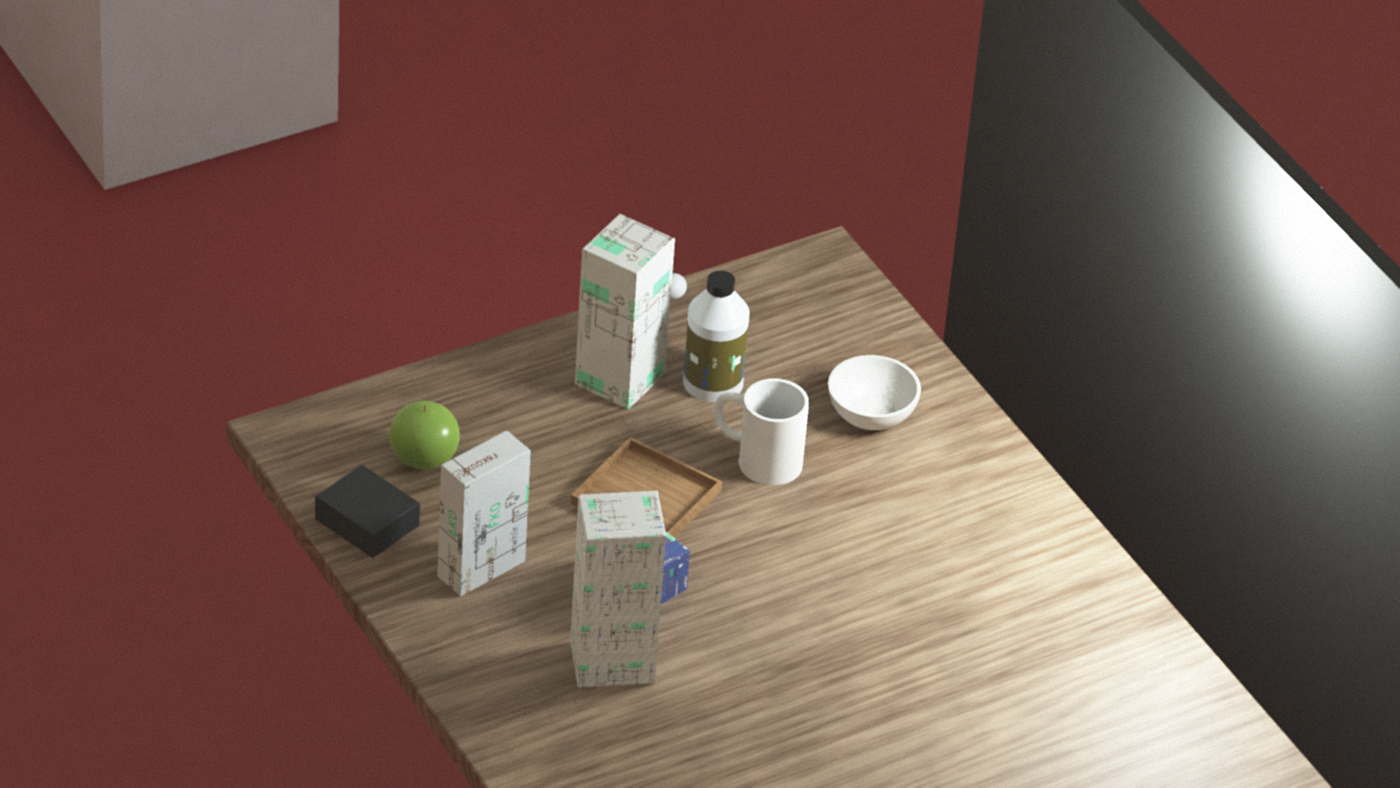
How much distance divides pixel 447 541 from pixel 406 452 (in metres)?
0.167

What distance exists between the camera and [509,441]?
5.182 metres

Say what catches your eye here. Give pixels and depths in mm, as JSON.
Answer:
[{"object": "box", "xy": [483, 513], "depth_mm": 5180}]

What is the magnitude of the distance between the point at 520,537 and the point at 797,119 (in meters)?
2.133

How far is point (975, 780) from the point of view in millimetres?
5080

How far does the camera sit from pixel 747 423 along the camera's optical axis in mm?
5354

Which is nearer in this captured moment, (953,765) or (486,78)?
(953,765)

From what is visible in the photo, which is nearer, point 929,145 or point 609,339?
point 609,339

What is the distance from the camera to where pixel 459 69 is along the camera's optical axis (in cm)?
732.7

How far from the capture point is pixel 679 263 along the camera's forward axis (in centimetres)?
703.1

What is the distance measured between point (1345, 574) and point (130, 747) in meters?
1.714

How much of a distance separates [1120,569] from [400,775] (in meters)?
1.278

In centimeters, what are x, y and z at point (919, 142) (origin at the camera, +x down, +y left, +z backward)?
(-36.0, -31.4, -726.3)

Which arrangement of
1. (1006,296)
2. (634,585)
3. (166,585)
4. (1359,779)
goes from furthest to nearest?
1. (166,585)
2. (1006,296)
3. (1359,779)
4. (634,585)

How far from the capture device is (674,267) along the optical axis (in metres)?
7.024

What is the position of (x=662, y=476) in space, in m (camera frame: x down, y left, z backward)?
(0.088, 0.040, -5.385)

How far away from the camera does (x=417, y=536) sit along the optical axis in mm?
5298

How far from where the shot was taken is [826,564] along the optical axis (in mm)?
5303
